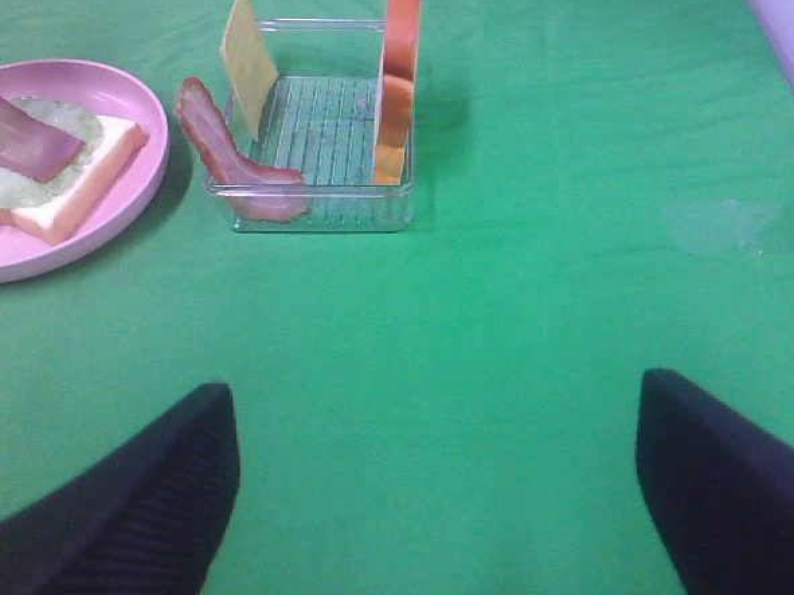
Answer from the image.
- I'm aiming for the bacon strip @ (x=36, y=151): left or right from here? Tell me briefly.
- Left, that's it.
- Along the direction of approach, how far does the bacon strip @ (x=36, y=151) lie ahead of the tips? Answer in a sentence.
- The bacon strip @ (x=36, y=151) is 360 millimetres ahead.
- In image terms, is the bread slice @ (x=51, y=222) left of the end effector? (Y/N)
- Y
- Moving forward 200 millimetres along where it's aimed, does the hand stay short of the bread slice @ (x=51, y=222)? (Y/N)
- Y
